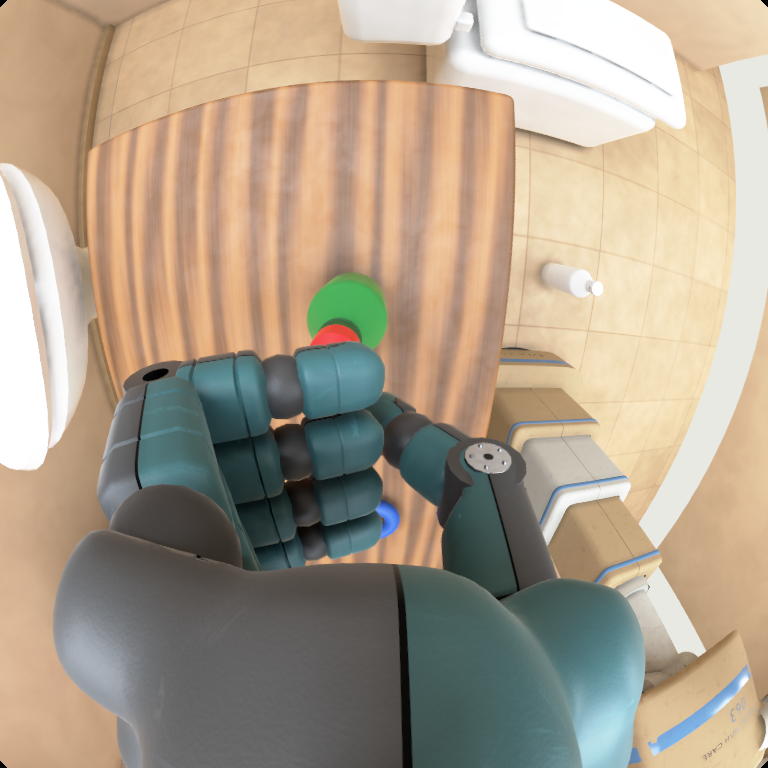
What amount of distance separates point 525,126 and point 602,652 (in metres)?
1.32

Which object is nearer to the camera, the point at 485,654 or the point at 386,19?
the point at 485,654

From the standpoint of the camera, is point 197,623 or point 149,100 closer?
point 197,623

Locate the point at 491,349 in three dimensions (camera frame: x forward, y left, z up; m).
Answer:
(0.393, -0.136, 0.044)

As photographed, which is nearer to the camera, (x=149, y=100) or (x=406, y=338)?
(x=406, y=338)

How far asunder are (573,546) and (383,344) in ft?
2.20

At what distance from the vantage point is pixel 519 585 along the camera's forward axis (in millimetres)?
67

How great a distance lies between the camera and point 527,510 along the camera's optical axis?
0.304 ft

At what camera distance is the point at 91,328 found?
3.615 ft

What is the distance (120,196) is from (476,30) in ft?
2.83

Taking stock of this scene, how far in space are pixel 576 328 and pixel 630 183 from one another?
2.426 ft

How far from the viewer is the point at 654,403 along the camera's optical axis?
1.40 meters

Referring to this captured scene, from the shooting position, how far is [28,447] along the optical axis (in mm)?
285

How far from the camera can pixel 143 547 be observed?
0.03m

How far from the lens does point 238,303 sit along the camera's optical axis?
361 millimetres

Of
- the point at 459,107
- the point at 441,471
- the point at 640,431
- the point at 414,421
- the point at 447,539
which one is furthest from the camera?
the point at 640,431

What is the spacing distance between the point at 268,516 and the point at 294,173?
13.58 inches

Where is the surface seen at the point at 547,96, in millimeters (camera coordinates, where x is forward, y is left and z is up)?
(561, -450, 792)

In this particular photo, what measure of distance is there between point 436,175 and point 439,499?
333mm

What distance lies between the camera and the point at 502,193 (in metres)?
0.31

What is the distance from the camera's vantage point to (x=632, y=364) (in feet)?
4.26

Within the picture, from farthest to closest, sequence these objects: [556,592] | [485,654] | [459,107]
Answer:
[459,107] > [556,592] > [485,654]

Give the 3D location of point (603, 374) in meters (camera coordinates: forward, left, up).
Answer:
(1.318, -1.058, 0.046)
